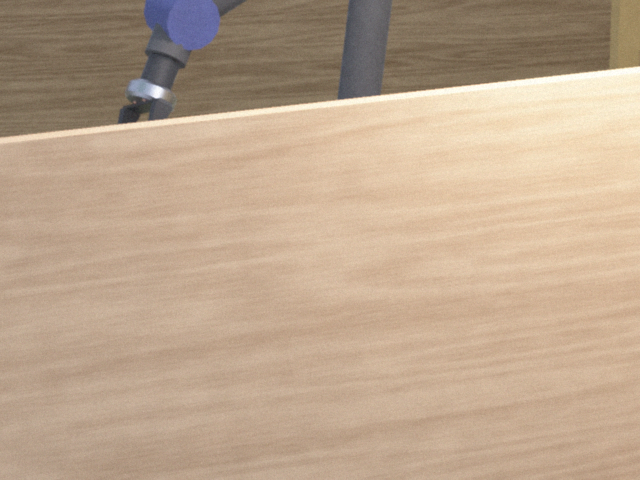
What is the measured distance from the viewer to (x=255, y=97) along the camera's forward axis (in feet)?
20.61

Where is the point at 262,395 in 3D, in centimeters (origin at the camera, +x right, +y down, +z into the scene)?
(-6.4, 17.4, 222.6)

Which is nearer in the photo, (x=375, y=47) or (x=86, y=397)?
(x=86, y=397)

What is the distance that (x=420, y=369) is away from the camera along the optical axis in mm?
2281

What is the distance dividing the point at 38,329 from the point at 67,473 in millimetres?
174

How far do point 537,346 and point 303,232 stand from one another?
335mm

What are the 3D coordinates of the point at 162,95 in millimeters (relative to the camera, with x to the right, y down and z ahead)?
(-225, -206, 2844)

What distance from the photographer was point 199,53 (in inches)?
244.27

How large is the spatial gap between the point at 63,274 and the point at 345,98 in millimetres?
953

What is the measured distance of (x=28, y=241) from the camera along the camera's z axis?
6.819ft

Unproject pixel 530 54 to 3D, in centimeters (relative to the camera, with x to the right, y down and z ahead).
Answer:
(67.5, -59.5, 638.7)

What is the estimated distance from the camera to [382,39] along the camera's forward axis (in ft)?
9.68

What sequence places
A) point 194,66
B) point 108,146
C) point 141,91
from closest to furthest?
point 108,146 < point 141,91 < point 194,66

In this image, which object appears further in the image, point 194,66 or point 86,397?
point 194,66

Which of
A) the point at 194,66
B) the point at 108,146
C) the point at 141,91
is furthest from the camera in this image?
the point at 194,66

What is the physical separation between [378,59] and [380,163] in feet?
2.61

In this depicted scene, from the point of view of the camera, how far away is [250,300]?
2.18 meters

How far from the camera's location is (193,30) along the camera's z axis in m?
2.87

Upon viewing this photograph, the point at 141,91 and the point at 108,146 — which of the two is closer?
the point at 108,146

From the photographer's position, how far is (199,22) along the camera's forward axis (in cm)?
286.9

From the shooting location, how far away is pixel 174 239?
6.992ft

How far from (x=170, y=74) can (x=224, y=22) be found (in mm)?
3348

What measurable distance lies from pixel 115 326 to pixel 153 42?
0.82 m
